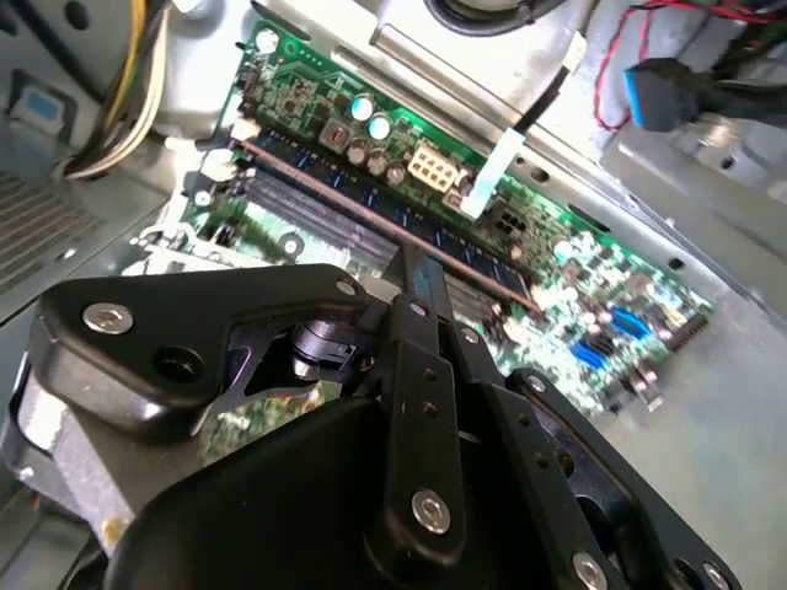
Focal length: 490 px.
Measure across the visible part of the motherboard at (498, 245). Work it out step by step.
True span ≈ 24.1 cm
Edges: (219, 132), (701, 328)
Apparent span = √((701 - 219)² + (328 - 132)²) = 520 px
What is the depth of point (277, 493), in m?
0.063
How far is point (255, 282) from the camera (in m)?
0.097
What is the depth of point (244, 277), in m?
0.097
